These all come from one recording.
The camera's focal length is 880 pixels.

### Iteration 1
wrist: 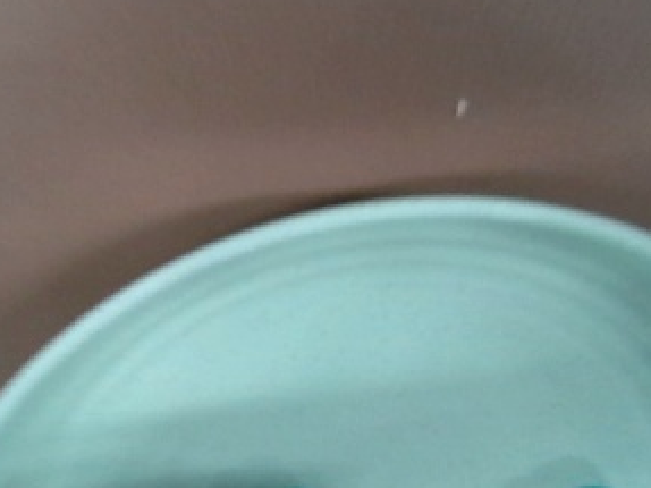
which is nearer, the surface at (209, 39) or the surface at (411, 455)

the surface at (209, 39)

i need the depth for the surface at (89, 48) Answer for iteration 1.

157 mm


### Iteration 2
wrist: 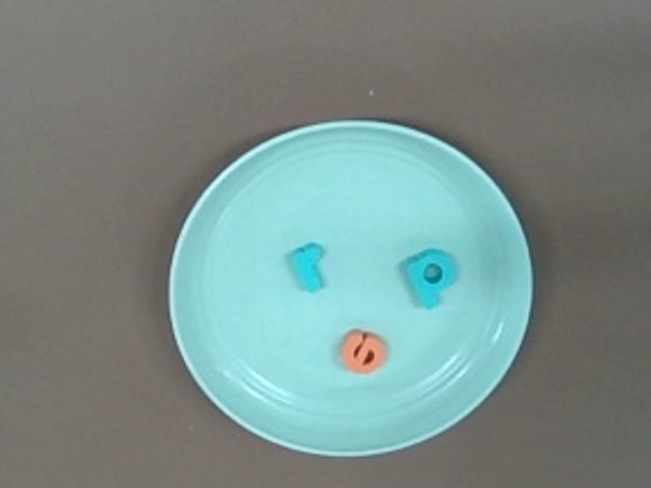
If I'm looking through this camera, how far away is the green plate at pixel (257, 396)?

513 mm

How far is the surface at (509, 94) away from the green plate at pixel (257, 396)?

221 mm

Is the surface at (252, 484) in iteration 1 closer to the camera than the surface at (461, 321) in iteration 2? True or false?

true

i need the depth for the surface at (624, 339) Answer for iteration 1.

182 mm

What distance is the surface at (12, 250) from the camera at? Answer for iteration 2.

491 mm

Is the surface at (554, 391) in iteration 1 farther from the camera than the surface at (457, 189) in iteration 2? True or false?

false

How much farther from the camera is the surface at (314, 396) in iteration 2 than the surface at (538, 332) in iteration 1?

337 mm

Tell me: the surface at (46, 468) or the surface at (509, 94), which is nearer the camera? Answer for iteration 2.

the surface at (509, 94)

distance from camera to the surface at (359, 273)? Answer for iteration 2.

496 mm

